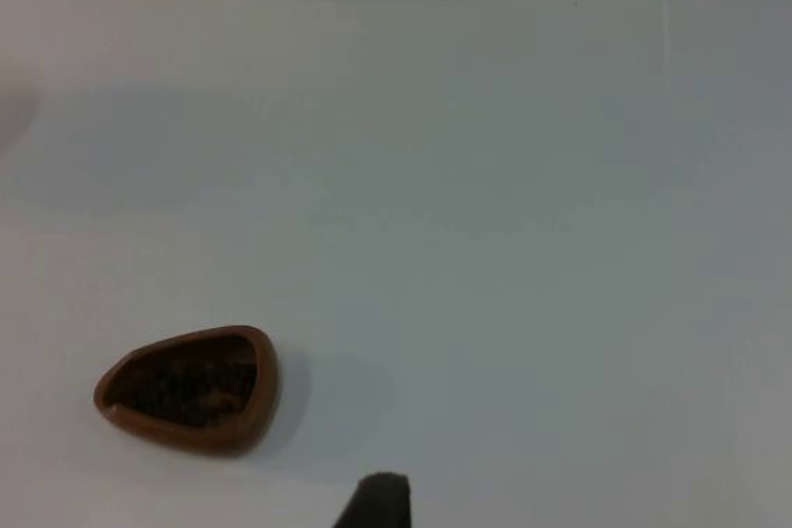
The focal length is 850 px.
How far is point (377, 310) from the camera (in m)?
0.50
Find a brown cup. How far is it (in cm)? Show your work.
Location: (238, 345)
Edges: (95, 389), (275, 389)
Size in the image = 275 − 95 = 180 px
Actual size ≈ 9.7 cm
Depth = focal length × actual size / size in the image = 850 × 9.7 / 180 = 45.8 cm
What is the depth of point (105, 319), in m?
0.51
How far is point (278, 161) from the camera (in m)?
0.59
